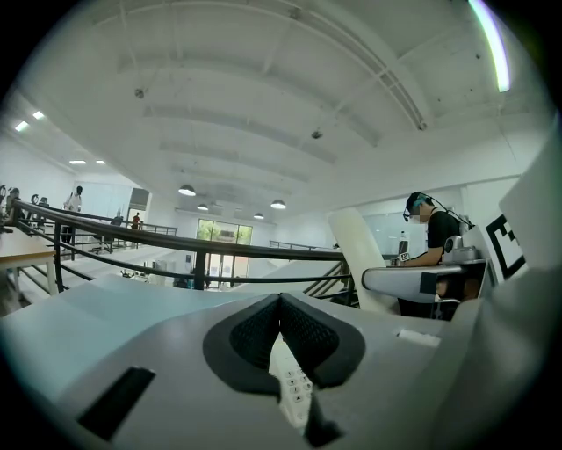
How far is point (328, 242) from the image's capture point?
13.689 ft

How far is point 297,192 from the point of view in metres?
5.546

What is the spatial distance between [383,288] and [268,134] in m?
3.854

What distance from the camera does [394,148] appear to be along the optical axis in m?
2.248

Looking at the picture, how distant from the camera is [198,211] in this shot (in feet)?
19.270

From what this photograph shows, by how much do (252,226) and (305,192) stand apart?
128.01 inches

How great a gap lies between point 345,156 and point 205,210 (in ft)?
20.649

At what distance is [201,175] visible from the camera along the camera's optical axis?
14.874 feet

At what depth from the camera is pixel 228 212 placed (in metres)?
6.143

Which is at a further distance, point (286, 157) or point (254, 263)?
point (254, 263)

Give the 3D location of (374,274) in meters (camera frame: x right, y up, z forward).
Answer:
(0.099, -0.053, 0.120)

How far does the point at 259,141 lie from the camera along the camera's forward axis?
332.2cm

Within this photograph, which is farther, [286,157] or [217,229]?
[217,229]

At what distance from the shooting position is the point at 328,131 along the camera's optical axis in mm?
2702

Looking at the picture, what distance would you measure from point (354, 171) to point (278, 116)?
2.420m

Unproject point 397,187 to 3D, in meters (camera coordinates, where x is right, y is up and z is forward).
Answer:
(2.532, 0.825, 2.300)

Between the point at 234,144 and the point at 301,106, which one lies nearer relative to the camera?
the point at 301,106
